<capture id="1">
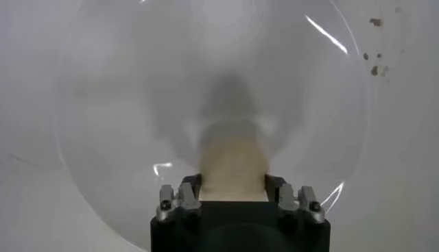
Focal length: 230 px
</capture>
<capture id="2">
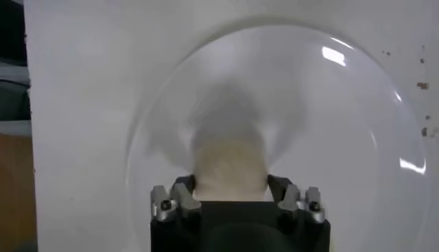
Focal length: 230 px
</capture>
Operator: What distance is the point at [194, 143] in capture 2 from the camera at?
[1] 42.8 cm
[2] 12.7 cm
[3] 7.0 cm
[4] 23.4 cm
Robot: [4]
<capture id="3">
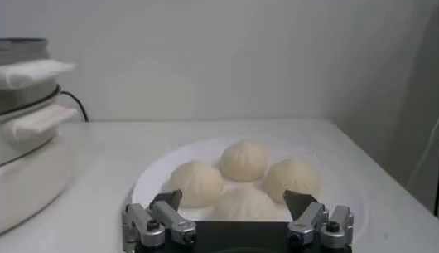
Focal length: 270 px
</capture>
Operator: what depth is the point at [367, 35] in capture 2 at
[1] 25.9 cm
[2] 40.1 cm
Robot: [1]
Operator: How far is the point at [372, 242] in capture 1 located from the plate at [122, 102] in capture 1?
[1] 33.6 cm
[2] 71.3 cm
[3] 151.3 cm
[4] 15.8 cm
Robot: [1]
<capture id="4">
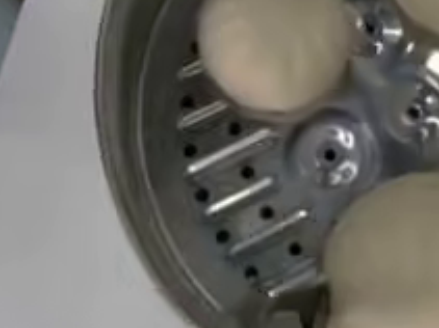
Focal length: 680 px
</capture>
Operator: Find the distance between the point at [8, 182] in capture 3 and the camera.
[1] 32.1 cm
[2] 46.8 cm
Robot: [1]
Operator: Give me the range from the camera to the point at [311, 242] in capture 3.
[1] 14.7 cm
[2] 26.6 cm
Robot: [1]
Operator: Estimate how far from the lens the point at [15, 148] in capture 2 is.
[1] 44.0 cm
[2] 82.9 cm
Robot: [2]
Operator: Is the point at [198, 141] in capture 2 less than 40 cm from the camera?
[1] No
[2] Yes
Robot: [2]
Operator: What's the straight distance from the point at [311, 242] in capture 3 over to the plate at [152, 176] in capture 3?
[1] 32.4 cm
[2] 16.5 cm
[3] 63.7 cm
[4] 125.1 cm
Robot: [1]
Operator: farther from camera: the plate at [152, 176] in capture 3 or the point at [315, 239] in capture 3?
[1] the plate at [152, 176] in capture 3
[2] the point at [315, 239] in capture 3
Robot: [1]
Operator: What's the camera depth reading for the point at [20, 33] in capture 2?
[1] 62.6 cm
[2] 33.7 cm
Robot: [1]
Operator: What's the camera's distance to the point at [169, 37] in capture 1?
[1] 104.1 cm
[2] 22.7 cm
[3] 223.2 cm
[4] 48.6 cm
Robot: [2]
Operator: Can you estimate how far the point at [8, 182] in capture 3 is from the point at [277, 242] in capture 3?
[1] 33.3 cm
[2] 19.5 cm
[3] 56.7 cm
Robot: [1]
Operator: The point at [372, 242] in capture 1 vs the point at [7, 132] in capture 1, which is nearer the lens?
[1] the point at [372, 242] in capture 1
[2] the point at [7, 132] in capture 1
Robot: [2]
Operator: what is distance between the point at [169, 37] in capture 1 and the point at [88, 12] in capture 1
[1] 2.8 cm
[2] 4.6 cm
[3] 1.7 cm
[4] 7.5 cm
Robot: [4]
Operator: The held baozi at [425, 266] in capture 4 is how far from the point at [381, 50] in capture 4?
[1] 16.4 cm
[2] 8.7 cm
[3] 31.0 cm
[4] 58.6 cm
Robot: [1]
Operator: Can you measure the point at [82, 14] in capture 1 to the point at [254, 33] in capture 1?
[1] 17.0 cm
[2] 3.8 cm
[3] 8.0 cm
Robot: [1]
